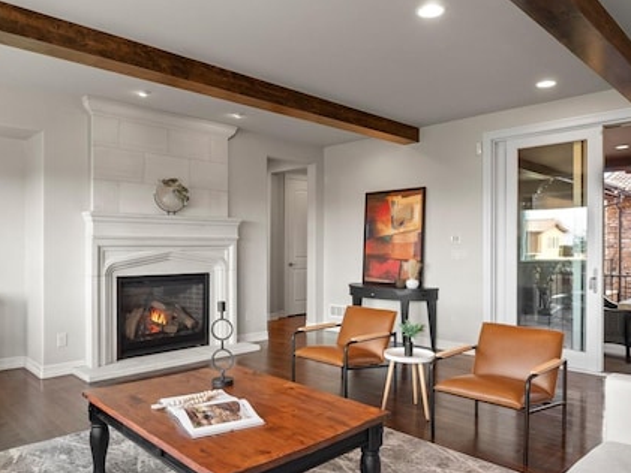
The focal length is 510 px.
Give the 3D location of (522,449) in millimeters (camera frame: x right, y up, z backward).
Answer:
(1227, -1267, -2934)

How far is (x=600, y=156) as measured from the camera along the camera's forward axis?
483 cm

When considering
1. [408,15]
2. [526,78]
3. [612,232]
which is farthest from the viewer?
[612,232]

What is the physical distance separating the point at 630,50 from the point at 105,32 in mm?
3592

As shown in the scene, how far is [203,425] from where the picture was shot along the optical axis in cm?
214

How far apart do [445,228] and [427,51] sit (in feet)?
8.49

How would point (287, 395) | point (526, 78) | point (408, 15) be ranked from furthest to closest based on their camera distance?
1. point (526, 78)
2. point (408, 15)
3. point (287, 395)

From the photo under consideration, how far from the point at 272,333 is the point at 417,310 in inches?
81.5

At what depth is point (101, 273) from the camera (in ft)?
16.4

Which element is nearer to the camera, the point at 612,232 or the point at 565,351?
the point at 565,351

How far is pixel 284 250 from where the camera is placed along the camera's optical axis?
8816 mm

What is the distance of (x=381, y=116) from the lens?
18.9 ft

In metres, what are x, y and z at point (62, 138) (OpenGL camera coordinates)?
(-2.36, 0.91, -4.89)

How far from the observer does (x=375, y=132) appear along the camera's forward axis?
5794 mm

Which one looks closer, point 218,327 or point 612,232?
point 218,327

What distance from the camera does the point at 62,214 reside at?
4882 millimetres

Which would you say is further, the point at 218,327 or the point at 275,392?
the point at 218,327

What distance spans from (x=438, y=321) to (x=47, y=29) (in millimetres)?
4759

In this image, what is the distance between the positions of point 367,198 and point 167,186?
2642mm

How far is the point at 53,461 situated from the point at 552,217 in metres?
4.78

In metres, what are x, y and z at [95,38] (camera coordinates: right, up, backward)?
(-1.45, 1.31, -3.50)

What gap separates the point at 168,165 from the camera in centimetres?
558

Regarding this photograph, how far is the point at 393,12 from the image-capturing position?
319cm
